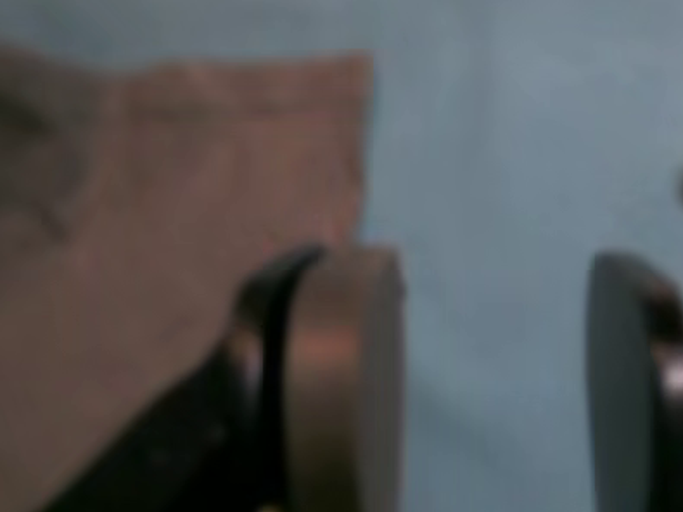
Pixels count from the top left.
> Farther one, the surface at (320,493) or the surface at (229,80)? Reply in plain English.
As for the surface at (320,493) and the surface at (229,80), the farther away is the surface at (229,80).
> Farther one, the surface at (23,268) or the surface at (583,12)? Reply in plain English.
As for the surface at (23,268) and the surface at (583,12), the farther away is the surface at (23,268).
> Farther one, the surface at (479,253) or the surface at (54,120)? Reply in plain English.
As for the surface at (479,253) and the surface at (54,120), the farther away is the surface at (54,120).
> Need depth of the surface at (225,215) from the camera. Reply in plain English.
Measured from the camera, the surface at (225,215) is 0.295 meters away.
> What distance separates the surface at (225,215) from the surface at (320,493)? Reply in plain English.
Measured point to point, the surface at (225,215) and the surface at (320,493) are 0.214 meters apart.
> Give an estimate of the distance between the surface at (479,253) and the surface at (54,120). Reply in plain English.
The 3D distance between the surface at (479,253) and the surface at (54,120) comes to 0.151 meters.
